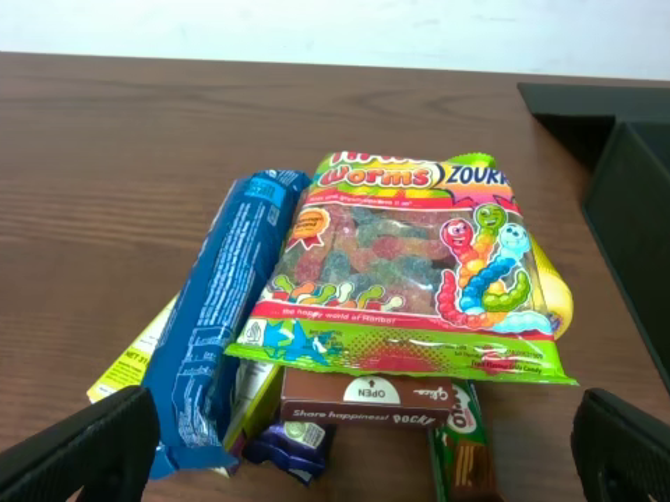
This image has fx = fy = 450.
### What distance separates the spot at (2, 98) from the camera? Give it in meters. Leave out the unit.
0.526

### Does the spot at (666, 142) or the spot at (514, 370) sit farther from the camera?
spot at (666, 142)

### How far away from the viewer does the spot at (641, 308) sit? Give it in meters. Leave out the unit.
0.272

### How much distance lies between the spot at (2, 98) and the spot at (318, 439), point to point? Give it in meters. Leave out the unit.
0.548

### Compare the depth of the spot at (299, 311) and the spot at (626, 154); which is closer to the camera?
spot at (299, 311)

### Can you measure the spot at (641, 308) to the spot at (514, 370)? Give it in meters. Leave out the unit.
0.156

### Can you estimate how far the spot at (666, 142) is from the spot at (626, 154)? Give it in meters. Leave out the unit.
0.044

